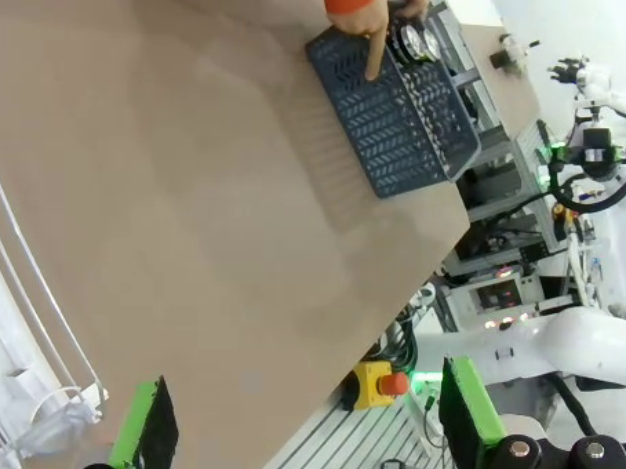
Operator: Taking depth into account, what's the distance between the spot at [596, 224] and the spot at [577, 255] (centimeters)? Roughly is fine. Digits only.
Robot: 38
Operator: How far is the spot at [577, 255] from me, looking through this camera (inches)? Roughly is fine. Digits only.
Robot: 94
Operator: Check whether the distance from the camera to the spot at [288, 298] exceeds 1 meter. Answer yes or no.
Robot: no
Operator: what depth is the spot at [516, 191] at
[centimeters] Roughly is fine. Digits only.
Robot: 259
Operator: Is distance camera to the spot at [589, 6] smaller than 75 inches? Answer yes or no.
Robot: no
